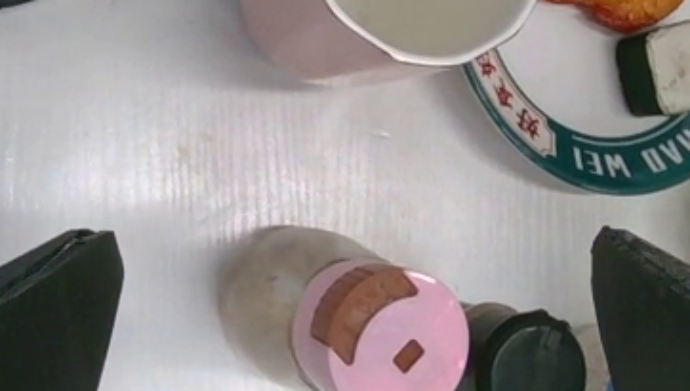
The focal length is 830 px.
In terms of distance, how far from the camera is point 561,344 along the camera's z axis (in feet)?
0.89

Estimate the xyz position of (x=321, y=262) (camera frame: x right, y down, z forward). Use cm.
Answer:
(-0.8, 2.3, 29.3)

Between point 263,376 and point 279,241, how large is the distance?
59 millimetres

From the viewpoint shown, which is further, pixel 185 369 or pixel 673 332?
pixel 185 369

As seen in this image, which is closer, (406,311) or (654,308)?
(654,308)

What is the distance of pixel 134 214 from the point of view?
326 millimetres

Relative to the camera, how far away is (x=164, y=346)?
0.33m

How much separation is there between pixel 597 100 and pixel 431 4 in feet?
0.47

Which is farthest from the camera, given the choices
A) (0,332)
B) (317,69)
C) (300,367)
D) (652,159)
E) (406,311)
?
(652,159)

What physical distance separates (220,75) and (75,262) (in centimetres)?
21.7

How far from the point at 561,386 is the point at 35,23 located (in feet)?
0.76

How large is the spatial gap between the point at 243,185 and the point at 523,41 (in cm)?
14.8

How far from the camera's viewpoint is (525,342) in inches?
10.47

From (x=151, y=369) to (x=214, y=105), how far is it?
4.21 inches

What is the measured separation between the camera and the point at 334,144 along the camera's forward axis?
35.5 centimetres

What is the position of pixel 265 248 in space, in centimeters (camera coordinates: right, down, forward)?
(-3.1, 2.1, 32.9)

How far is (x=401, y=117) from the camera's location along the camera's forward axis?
1.200 ft

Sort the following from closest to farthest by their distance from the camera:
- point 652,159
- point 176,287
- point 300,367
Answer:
point 300,367, point 176,287, point 652,159

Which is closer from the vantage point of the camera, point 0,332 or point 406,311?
point 0,332

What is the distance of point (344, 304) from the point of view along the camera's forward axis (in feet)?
0.81

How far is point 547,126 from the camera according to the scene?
0.38 m

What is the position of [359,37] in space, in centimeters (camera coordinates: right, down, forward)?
(0.4, -4.6, 24.0)

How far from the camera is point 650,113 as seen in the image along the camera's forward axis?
15.23 inches
